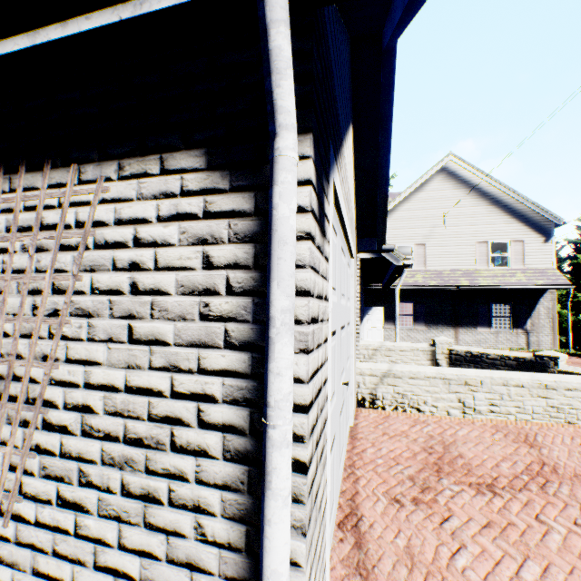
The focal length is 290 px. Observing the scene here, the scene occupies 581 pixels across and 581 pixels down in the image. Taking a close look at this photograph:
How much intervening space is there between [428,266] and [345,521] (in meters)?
16.7

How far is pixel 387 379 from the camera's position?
5742 millimetres

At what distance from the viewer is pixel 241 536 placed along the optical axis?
1.19 metres

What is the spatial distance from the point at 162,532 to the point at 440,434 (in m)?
4.98

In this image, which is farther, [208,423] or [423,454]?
[423,454]

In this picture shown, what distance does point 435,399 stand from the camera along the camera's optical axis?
550 centimetres

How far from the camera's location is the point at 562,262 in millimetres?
26406

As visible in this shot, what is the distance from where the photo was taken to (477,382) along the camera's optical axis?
5.34m

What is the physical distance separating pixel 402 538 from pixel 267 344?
10.3 ft

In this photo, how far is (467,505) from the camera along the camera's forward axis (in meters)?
3.39

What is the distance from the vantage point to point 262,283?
1247mm

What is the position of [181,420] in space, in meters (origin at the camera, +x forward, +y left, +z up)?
(1.30, 0.49, -0.58)

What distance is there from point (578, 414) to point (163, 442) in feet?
22.0

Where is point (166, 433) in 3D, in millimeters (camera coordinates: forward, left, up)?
(1314, 561, -647)

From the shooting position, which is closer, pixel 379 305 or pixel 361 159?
pixel 361 159

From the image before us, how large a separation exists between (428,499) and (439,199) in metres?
17.6

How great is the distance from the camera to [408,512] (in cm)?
331

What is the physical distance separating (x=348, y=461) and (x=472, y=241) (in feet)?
54.9

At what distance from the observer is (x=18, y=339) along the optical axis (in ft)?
5.10

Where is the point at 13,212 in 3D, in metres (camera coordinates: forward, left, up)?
(1.67, 1.59, 0.44)

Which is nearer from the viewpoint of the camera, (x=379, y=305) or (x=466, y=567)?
(x=466, y=567)

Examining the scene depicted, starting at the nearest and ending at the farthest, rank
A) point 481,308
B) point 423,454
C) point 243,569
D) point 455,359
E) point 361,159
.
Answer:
point 243,569, point 423,454, point 361,159, point 455,359, point 481,308

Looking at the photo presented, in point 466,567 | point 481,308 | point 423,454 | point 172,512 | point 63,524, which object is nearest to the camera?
point 172,512
